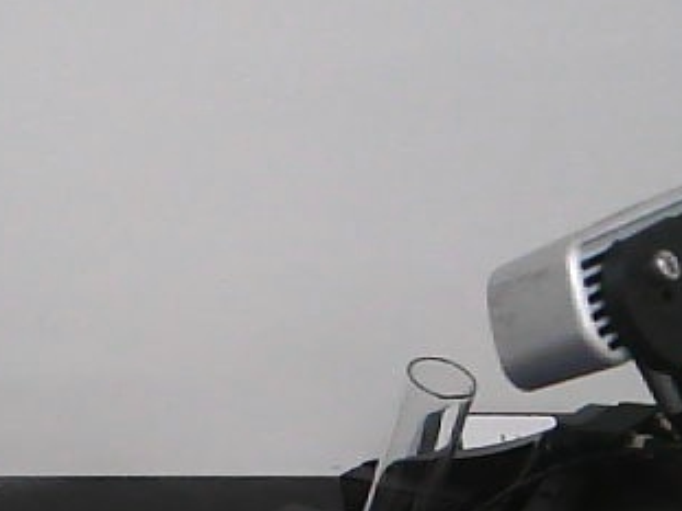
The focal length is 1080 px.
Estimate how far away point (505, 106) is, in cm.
86.6
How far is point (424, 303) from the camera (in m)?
0.936
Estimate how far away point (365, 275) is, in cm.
92.2
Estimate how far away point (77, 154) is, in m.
0.883
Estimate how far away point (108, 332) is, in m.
0.948
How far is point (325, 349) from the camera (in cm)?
95.7
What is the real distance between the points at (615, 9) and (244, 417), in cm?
45.4
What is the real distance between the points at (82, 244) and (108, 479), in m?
0.225
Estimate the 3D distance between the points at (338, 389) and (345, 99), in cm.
25.6
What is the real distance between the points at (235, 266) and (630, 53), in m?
0.357
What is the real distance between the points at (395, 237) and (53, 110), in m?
0.300
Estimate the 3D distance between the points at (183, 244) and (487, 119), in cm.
26.9
